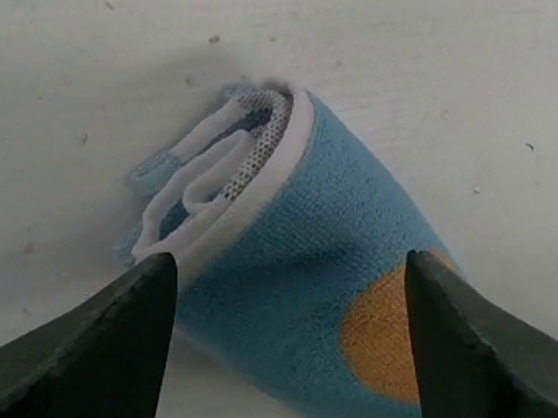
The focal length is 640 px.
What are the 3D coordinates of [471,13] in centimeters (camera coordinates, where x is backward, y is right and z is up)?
(-23.2, 7.3, 7.4)

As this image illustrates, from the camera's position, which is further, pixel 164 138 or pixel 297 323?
pixel 164 138

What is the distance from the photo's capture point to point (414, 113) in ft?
0.77

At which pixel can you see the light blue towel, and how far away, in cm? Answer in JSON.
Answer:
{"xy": [286, 249], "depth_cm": 16.5}

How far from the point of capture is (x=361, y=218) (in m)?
0.17

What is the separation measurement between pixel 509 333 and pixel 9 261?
0.15 metres

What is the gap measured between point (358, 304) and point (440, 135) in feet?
0.32

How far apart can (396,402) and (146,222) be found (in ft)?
0.30

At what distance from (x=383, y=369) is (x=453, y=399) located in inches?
3.28

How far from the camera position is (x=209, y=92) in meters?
0.20

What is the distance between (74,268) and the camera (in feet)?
0.67

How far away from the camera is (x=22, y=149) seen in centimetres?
19.0

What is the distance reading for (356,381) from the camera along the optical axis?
18.5cm

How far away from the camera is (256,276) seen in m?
0.17

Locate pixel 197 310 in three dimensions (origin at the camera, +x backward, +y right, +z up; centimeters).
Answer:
(-17.4, -2.1, -2.7)

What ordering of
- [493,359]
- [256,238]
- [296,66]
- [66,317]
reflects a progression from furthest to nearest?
[296,66] > [256,238] > [66,317] > [493,359]

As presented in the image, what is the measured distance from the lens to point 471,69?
0.784 ft

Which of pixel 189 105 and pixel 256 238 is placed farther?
pixel 189 105
